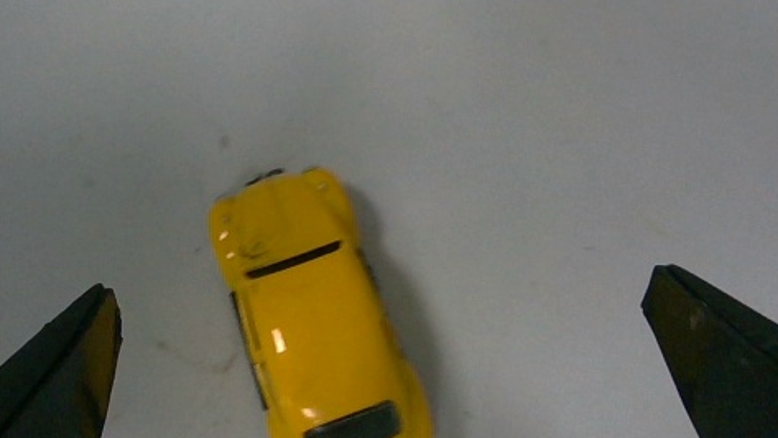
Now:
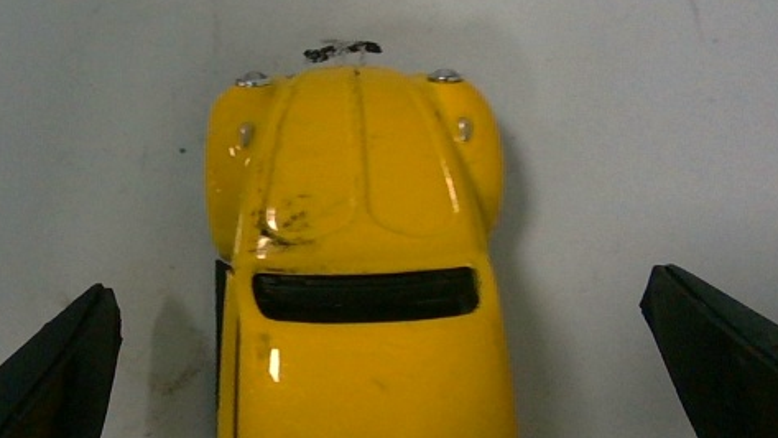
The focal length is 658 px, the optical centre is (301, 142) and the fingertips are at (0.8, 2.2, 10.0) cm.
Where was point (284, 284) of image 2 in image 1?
[258, 270]
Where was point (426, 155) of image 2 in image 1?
[307, 202]
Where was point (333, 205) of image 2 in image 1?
[272, 234]
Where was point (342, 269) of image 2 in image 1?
[282, 258]
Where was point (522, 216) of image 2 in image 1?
[378, 228]
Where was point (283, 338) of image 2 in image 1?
[261, 283]
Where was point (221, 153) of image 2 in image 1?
[217, 237]
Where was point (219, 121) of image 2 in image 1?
[212, 219]
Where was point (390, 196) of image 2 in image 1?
[296, 222]
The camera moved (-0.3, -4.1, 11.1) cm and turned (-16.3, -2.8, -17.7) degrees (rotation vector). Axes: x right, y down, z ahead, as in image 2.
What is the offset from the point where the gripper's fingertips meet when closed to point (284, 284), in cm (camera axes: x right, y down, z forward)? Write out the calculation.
Same point in image 1: (258, 270)
Lens distortion: small
With the camera's turn undone = (258, 270) rotated by (16.3, 2.8, 17.7) degrees = (283, 70)
Disparity in y = 70 − 284 = -214 px
Pixels from centre = 70 − 142 = -72 px
Depth = (focal length × move down − pixels from centre × move ahead) ÷ disparity = (658 × (-4.1) − (-72) × 11.1) ÷ (-214) = (-2697.8 − (-799.2)) ÷ (-214) = -1898.6 ÷ (-214) = 8.9 cm
Right of the camera = (x − centre x) × depth ÷ focal length = (284 − 301) × 8.9 ÷ 658 = -0.2 cm
Down from the camera = (y − centre y) × depth ÷ focal length = (284 − 142) × 8.9 ÷ 658 = 1.9 cm
Offset = (right, down, depth) − fingertips = (-0.2, 1.9, 8.9) − (0.8, 2.2, 10.0) = (-1.0, -0.3, -1.1) cm
Is that point where the fingertips would close? yes
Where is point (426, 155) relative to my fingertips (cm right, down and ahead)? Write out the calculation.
Same point in image 1: (307, 202)
Lens distortion: small
With the camera's turn undone = (307, 202) rotated by (16.3, 2.8, 17.7) degrees = (350, 20)
Disparity in y = 20 − 155 = -135 px
Pixels from centre = 20 − 142 = -122 px
Depth = (focal length × move down − pixels from centre × move ahead) ÷ disparity = (658 × (-4.1) − (-122) × 11.1) ÷ (-135) = (-2697.8 − (-1354.2)) ÷ (-135) = -1343.6 ÷ (-135) = 10.0 cm
Right of the camera = (x − centre x) × depth ÷ focal length = (426 − 301) × 10.0 ÷ 658 = 1.9 cm
Down from the camera = (y − centre y) × depth ÷ focal length = (155 − 142) × 10.0 ÷ 658 = 0.2 cm
Offset = (right, down, depth) − fingertips = (1.9, 0.2, 10.0) − (0.8, 2.2, 10.0) = (1.1, -2.0, 0.0) cm
Is that point where the fingertips would close? no
